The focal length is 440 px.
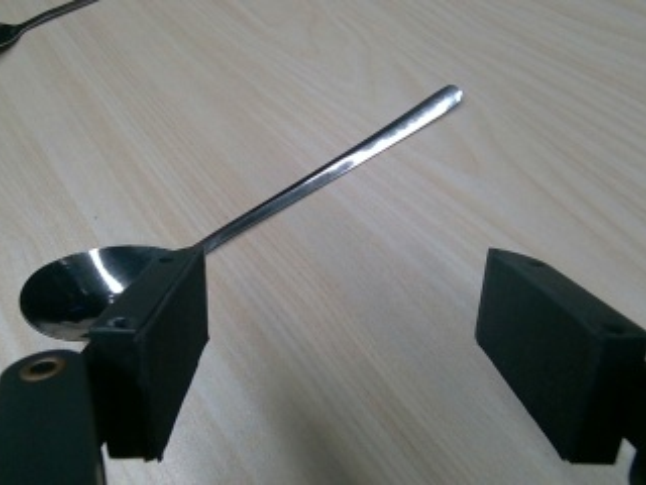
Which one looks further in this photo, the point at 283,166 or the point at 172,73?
the point at 172,73

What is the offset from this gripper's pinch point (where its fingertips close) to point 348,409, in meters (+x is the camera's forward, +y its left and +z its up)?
(0.021, -0.005, -0.044)

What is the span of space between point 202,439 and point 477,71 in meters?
0.188

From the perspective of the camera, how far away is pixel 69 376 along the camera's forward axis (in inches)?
2.37

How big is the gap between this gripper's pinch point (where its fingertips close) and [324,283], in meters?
0.041

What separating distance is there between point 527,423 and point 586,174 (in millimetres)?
100

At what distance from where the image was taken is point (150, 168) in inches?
6.99

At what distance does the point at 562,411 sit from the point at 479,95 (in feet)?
0.512

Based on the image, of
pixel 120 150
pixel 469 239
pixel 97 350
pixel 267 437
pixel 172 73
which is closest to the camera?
pixel 97 350

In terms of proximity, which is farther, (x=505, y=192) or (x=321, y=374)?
(x=505, y=192)

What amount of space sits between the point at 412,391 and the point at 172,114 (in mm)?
151

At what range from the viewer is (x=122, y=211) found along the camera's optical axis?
0.550 ft

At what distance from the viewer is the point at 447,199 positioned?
17.0cm

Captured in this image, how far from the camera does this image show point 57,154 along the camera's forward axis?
0.182m

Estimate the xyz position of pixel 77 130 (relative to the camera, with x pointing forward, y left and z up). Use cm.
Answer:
(18.8, 10.9, 5.0)

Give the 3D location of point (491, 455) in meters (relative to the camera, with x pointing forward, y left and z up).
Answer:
(0.128, -0.048, -0.061)

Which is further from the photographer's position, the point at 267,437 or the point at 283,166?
the point at 283,166

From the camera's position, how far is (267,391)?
0.445 feet

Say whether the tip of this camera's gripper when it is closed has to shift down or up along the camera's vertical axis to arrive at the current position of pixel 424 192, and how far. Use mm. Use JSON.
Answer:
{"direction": "up", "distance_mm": 26}

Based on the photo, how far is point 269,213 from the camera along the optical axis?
0.167 m

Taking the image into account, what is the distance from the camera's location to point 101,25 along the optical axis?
8.79 inches

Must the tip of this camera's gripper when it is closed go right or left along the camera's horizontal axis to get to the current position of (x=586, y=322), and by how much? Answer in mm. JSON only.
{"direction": "right", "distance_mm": 37}

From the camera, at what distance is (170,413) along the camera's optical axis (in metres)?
0.076

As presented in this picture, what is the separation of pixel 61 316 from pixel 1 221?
69 millimetres

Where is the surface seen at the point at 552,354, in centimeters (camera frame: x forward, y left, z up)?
(7.6, -3.8, -1.9)

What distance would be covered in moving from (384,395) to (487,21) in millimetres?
188

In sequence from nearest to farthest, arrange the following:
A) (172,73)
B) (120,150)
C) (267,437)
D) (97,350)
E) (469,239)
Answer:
(97,350)
(267,437)
(469,239)
(120,150)
(172,73)
